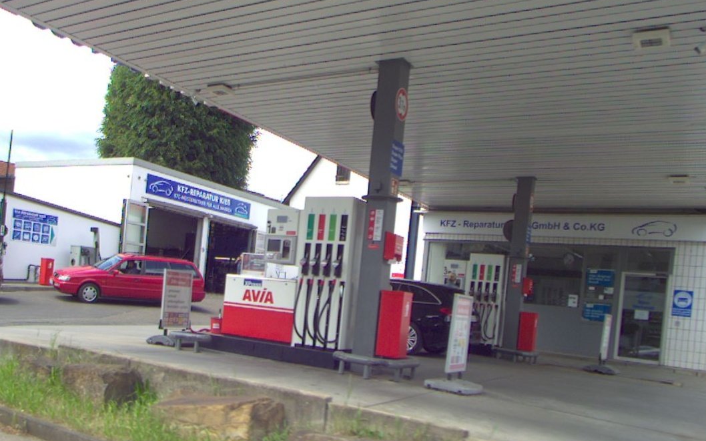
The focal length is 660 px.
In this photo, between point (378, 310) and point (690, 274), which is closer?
point (378, 310)

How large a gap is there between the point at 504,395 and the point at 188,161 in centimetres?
3145

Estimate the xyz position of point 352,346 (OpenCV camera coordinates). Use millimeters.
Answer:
(-12, 1609, 8689)

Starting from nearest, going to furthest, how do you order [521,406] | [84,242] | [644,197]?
[521,406] → [644,197] → [84,242]

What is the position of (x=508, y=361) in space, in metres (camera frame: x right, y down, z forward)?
(3.21, 2.88, 14.12)

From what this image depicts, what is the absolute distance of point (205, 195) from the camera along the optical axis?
27.4 meters

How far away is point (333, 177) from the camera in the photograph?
1372 inches

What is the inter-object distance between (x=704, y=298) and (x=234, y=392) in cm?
1501

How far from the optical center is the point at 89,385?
5.16m

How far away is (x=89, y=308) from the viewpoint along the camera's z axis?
16658mm

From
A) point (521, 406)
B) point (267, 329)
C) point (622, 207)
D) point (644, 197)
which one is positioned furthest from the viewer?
point (622, 207)

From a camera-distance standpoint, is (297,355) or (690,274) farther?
(690,274)

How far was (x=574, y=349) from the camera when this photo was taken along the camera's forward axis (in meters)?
17.9

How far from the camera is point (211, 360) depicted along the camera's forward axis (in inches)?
321

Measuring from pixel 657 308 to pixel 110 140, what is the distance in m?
31.5

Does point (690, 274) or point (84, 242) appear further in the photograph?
point (84, 242)

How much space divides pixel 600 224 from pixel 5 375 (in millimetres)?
15649

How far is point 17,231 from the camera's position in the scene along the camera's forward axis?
64.5 ft

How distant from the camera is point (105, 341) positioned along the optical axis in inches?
385

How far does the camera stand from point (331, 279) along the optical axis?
8.69 metres

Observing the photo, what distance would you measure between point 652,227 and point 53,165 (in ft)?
70.3

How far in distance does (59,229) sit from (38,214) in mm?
902

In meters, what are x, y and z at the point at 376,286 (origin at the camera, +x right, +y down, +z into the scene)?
(0.29, 0.81, 8.49)
